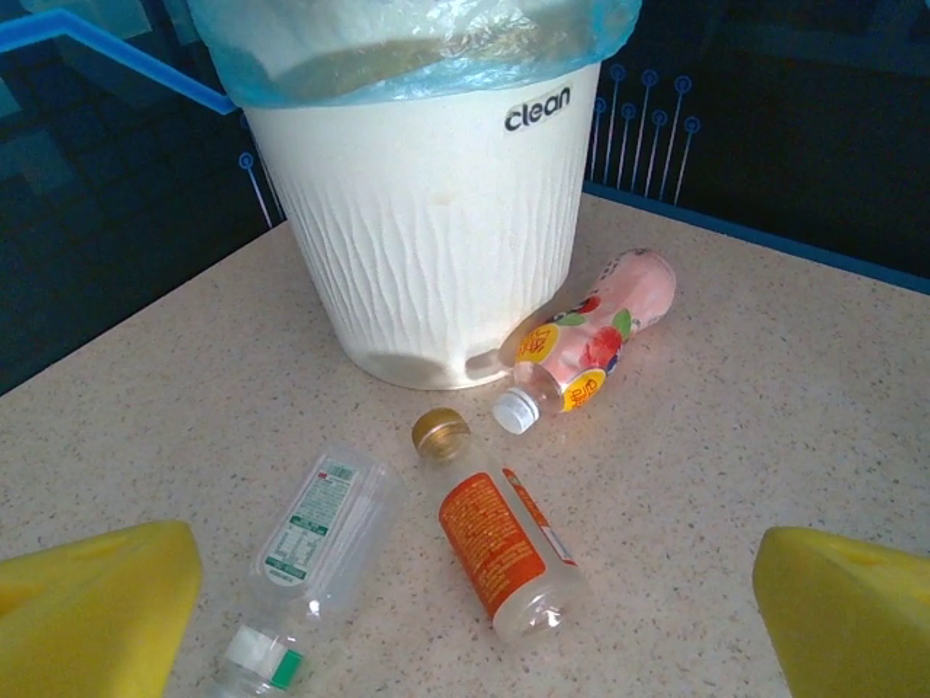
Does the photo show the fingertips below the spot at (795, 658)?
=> No.
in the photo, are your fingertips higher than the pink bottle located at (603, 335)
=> No.
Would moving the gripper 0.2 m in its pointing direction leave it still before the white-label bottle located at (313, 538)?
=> No.
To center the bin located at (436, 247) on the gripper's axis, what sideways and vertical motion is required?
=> The in-plane displacement from the gripper axis to the bin located at (436, 247) amounts to 0.025 m left and 0.037 m down.
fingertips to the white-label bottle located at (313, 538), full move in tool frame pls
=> In the end effector's own frame, reaching the white-label bottle located at (313, 538) takes a move of 0.092 m left, 0.172 m down and 0.170 m forward.
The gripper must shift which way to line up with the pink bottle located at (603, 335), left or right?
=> My answer: right.
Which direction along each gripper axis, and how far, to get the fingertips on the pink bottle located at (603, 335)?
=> The fingertips will meet the pink bottle located at (603, 335) after a gripper-frame move of 0.098 m right, 0.113 m down and 0.321 m forward.
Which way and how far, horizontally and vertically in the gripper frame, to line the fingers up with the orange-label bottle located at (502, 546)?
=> In gripper coordinates, pointing the fingers straight at the orange-label bottle located at (502, 546) calls for a shift of 0.016 m right and 0.169 m down.
